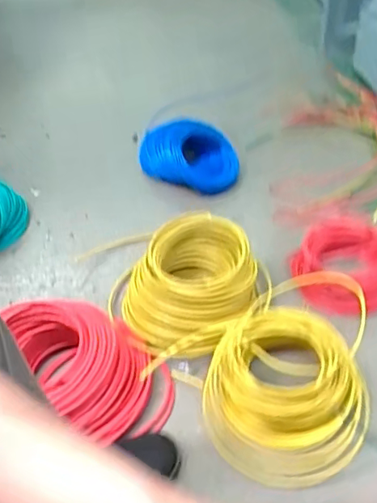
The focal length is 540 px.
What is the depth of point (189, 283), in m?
0.883
